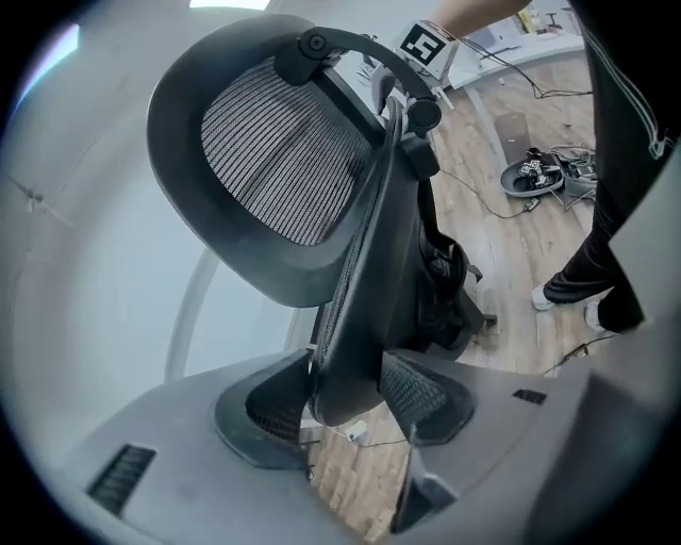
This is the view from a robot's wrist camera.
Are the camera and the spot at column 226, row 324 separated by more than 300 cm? no
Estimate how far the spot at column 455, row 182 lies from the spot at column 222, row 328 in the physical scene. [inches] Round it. The distance is about 96 in.
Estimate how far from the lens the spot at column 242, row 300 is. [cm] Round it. It's about 140 cm away.
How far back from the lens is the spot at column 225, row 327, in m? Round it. That's 1.27 m.
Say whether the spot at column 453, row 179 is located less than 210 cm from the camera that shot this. yes
